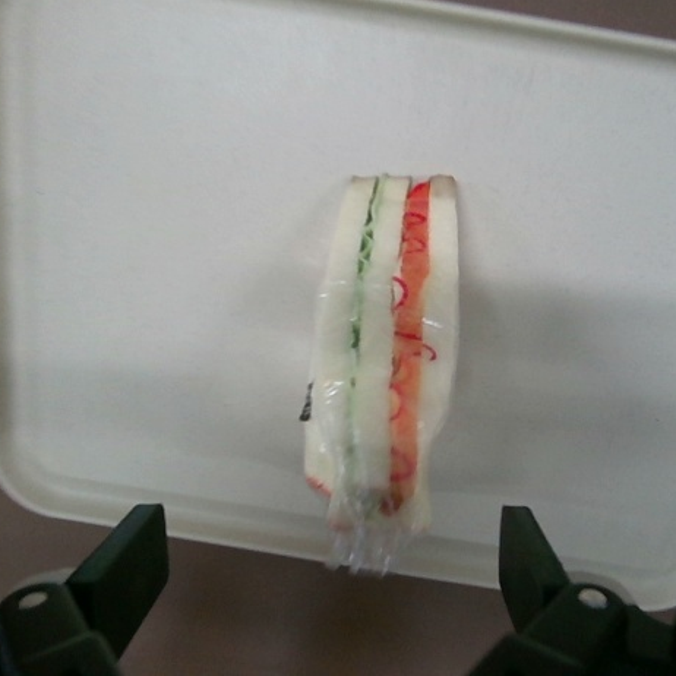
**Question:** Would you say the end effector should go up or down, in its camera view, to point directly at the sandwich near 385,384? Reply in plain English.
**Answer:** To point straight at the sandwich near 385,384, the robot's hand shifts in its camera picture up.

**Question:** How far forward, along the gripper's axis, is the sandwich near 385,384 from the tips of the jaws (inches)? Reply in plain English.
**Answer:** Along the gripper's pointing direction, the sandwich near 385,384 lies ahead of the fingertips by 1.6 inches.

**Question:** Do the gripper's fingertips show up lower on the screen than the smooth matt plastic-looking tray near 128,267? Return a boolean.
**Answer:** True.

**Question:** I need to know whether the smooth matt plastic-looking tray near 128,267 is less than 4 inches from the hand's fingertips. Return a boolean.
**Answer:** False

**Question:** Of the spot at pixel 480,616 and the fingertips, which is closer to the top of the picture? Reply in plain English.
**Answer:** The fingertips are closer to the top edge than the spot at pixel 480,616.

